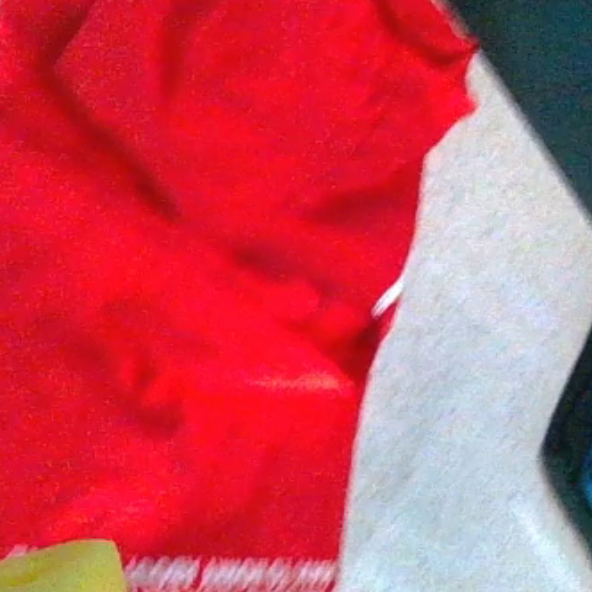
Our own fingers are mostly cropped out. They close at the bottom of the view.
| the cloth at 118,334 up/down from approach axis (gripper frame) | down by 55 mm |
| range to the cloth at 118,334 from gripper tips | 208 mm |
